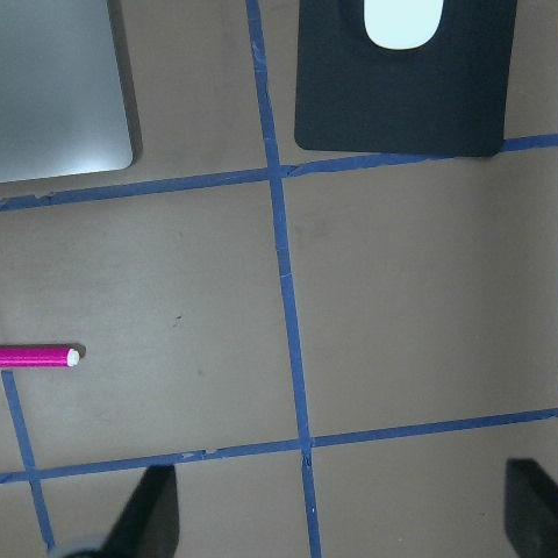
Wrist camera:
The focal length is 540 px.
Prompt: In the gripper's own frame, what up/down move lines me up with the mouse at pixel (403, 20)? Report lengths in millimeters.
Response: The TCP, moving up or down in the end effector's frame to center on the mouse at pixel (403, 20), needs to go 228 mm up.

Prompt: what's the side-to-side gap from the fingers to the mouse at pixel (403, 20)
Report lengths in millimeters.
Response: Roughly 66 mm right for the mouse at pixel (403, 20).

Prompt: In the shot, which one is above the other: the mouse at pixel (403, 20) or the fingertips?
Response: The mouse at pixel (403, 20) appears above the fingertips in the shot.

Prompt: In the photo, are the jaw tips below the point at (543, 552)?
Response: No.

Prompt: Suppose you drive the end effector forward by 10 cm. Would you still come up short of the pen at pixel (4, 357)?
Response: Yes

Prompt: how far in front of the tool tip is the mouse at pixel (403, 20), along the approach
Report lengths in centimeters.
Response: Approximately 26.1 cm.

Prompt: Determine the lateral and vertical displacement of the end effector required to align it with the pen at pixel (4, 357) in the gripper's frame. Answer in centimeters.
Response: To center the pen at pixel (4, 357) on the tool axis, the gripper moves 25.7 cm left and 3.3 cm down.

